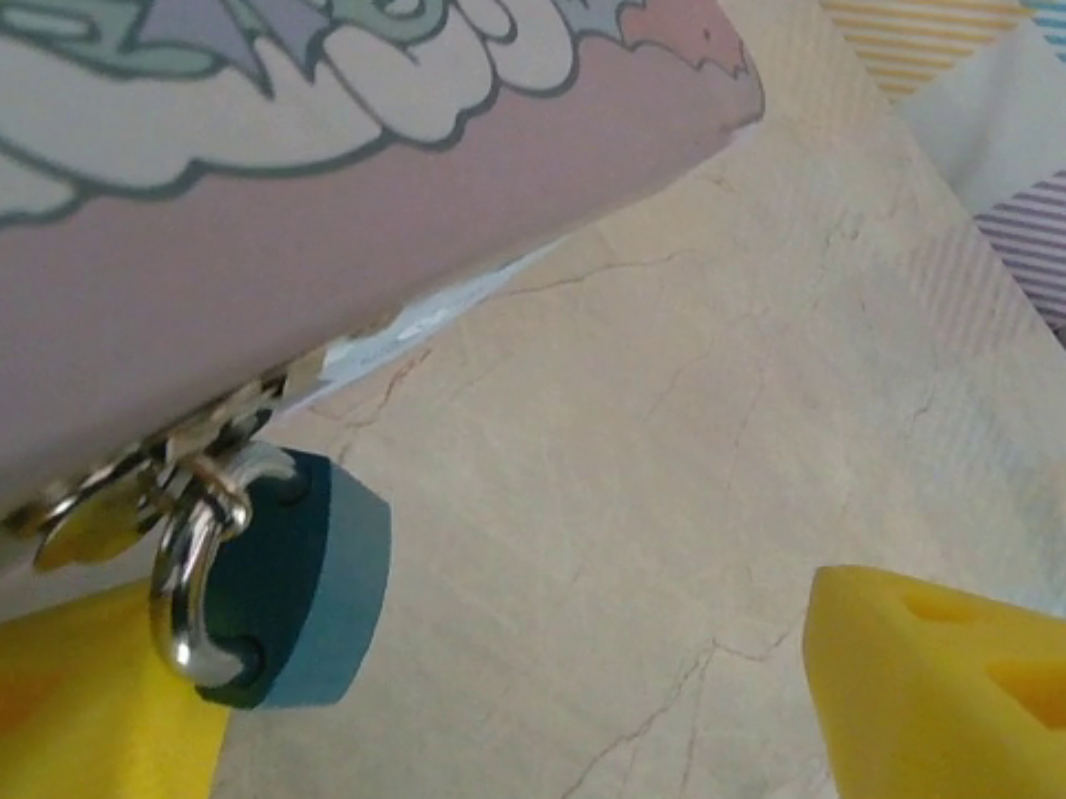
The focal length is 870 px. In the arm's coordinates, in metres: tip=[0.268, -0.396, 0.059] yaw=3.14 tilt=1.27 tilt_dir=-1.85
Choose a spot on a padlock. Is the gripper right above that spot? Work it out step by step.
Padlock: pixel (270, 583)
Where the gripper would land: (325, 696)
Gap right in the picture ≈ -0.027 m
Gap up in the picture ≈ -0.001 m
Picture right, in the arm's axes = (cos(yaw), sin(yaw)) = (cos(3.14), sin(3.14)) = (-1.000, 0.002)
Picture up, in the arm's axes = (-sin(yaw), cos(yaw)) = (-0.002, -1.000)
Move = gap right · picture right + gap up · picture up = -0.027 · (-1.000, 0.002) + (-0.001) · (-0.002, -1.000) = (0.027, 0.001) m
Target = tip + move = (0.268, -0.396) + (0.027, 0.001) = (0.295, -0.395) m
Length of the move = √(0.027² + 0.001²) = 0.027 m
Lined up (within 0.02 m)? 0.027 ≥ 0.02, so no
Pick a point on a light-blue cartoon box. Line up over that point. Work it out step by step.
Light-blue cartoon box: pixel (153, 85)
Where the gripper would land: (325, 696)
Gap right in the picture ≈ -0.057 m
Gap up in the picture ≈ 0.011 m
Picture right, in the arm's axes = (cos(yaw), sin(yaw)) = (cos(3.14), sin(3.14)) = (-1.000, 0.002)
Picture up, in the arm's axes = (-sin(yaw), cos(yaw)) = (-0.002, -1.000)
Move = gap right · picture right + gap up · picture up = -0.057 · (-1.000, 0.002) + 0.011 · (-0.002, -1.000) = (0.057, -0.011) m
Target = tip + move = (0.268, -0.396) + (0.057, -0.011) = (0.325, -0.407) m
Length of the move = √(0.057² + (-0.011)²) = 0.058 m
Lined up before moving (within 0.02 m)? 0.058 ≥ 0.02, so no
